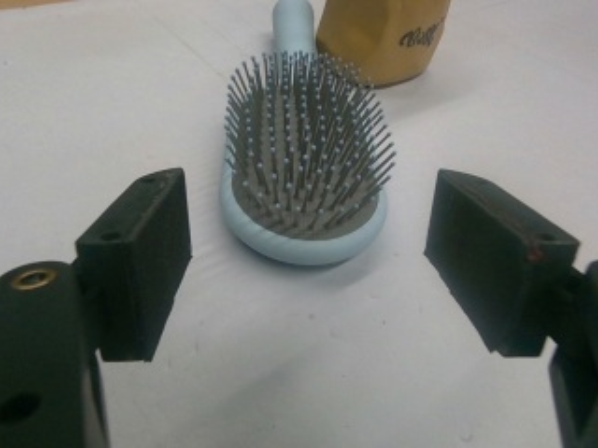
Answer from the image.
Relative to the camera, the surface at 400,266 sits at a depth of 6.7 in.
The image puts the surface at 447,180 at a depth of 4.0 in.
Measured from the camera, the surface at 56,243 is 6.3 in away.
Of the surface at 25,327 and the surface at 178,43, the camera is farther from the surface at 178,43.
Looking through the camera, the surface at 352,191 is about 6.3 in away.
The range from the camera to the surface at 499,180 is 8.5 in.
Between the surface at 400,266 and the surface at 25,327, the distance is 5.5 in.
